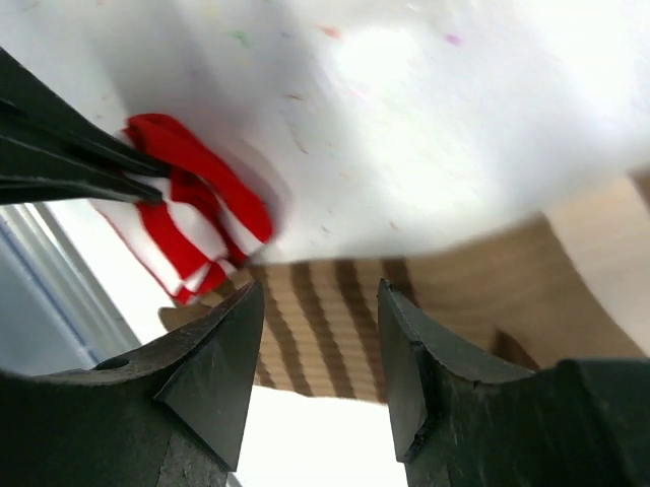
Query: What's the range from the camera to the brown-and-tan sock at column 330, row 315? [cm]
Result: 18.0 centimeters
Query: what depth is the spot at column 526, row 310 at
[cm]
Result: 13.6 centimeters
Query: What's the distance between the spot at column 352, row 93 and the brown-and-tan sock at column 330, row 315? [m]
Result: 0.095 meters
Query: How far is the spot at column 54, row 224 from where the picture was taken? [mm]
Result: 283 millimeters
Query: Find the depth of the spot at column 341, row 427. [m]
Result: 0.225 meters
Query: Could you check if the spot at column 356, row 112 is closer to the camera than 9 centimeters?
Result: no
